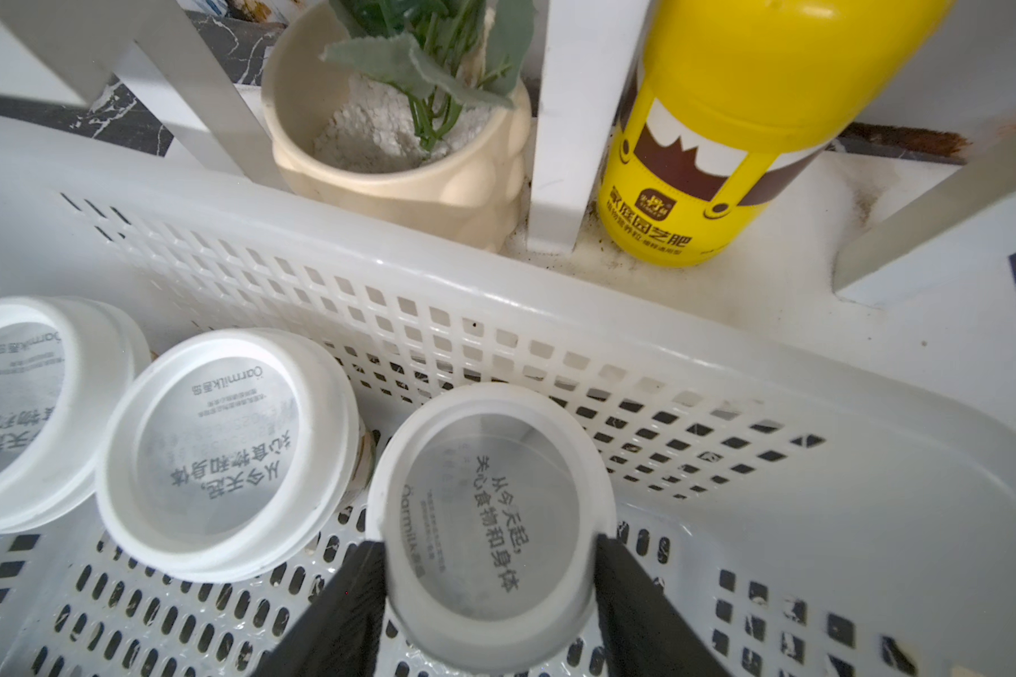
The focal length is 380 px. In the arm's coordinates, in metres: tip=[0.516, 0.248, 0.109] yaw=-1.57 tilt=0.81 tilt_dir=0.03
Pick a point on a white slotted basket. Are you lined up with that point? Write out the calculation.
White slotted basket: at (493, 288)
Where the gripper would land if lowered vertically: (492, 559)
Error right in the picture ~ 0.000 m
Error up in the picture ~ 0.062 m
Picture right, in the arm's axes = (cos(yaw), sin(yaw)) = (cos(-1.57), sin(-1.57)) = (0.001, -1.000)
Picture up, in the arm's axes = (-sin(yaw), cos(yaw)) = (1.000, 0.001)
Move = error right * picture right + error up * picture up = 0.000 * (0.001, -1.000) + 0.062 * (1.000, 0.001) = (0.062, 0.000) m
New position = tip + move = (0.516, 0.248) + (0.062, 0.000) = (0.578, 0.248) m
Length of the move = sqrt(0.062**2 + 0.000**2) = 0.062 m
Lined up (within 0.02 m)? 0.062 >= 0.02, so no
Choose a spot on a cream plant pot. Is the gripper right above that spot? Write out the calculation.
Cream plant pot: at (412, 175)
Where the gripper would land if lowered vertically: (492, 559)
Error right in the picture ~ -0.026 m
Error up in the picture ~ 0.102 m
Picture right, in the arm's axes = (cos(yaw), sin(yaw)) = (cos(-1.57), sin(-1.57)) = (0.001, -1.000)
Picture up, in the arm's axes = (-sin(yaw), cos(yaw)) = (1.000, 0.001)
Move = error right * picture right + error up * picture up = -0.026 * (0.001, -1.000) + 0.102 * (1.000, 0.001) = (0.102, 0.026) m
New position = tip + move = (0.516, 0.248) + (0.102, 0.026) = (0.618, 0.274) m
Length of the move = sqrt(0.102**2 + 0.026**2) = 0.105 m
Lined up (within 0.02 m)? 0.105 >= 0.02, so no
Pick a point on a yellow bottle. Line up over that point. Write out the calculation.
Yellow bottle: at (745, 118)
Where the gripper would land if lowered vertically: (492, 559)
Error right in the picture ~ 0.076 m
Error up in the picture ~ 0.115 m
Picture right, in the arm's axes = (cos(yaw), sin(yaw)) = (cos(-1.57), sin(-1.57)) = (0.001, -1.000)
Picture up, in the arm's axes = (-sin(yaw), cos(yaw)) = (1.000, 0.001)
Move = error right * picture right + error up * picture up = 0.076 * (0.001, -1.000) + 0.115 * (1.000, 0.001) = (0.115, -0.076) m
New position = tip + move = (0.516, 0.248) + (0.115, -0.076) = (0.631, 0.172) m
Length of the move = sqrt(0.115**2 + (-0.076)**2) = 0.138 m
Lined up before moving (within 0.02 m)? 0.138 >= 0.02, so no
